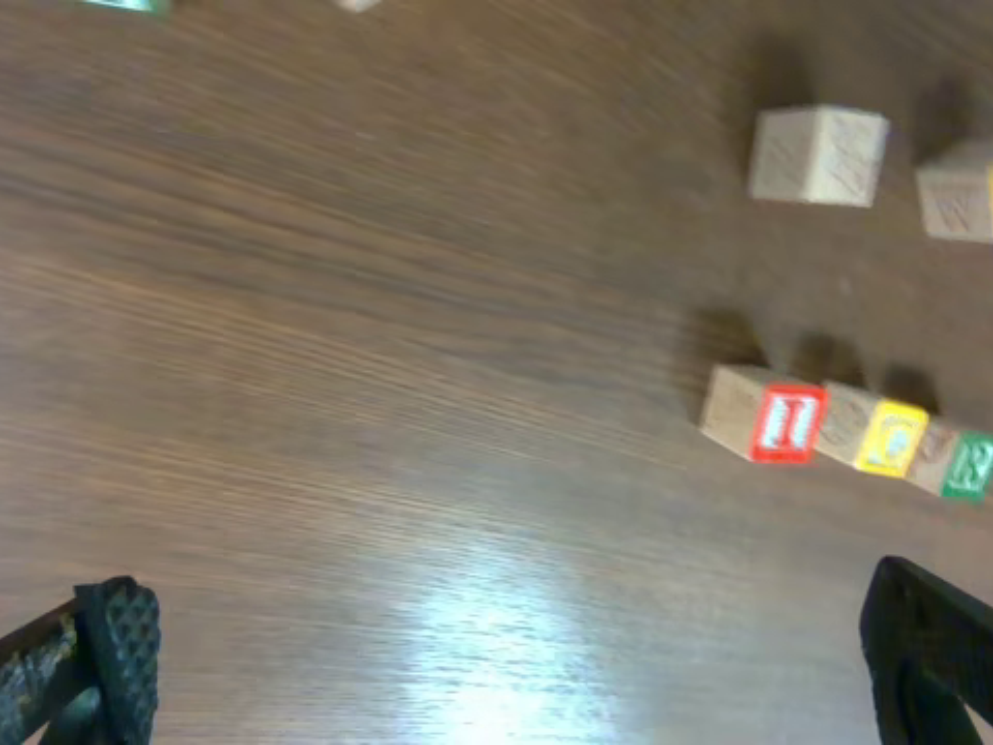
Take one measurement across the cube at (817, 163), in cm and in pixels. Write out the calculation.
Physical size ≈ 3.1 cm
Opposite edges: (814, 201), (822, 106)
Size in pixels = √((822 − 814)² + (201 − 106)²) = 95 px
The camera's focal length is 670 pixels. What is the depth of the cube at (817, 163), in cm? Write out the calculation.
Distance from the camera = focal length × physical size / size in pixels = 670 × 3.1 / 95 = 21.9 cm
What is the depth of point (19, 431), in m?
0.196
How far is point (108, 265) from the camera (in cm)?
19.1
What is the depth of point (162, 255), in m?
0.195
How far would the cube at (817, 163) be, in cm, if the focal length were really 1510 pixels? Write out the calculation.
Distance from the camera = focal length × physical size / size in pixels = 1510 × 3.1 / 95 = 49.3 cm
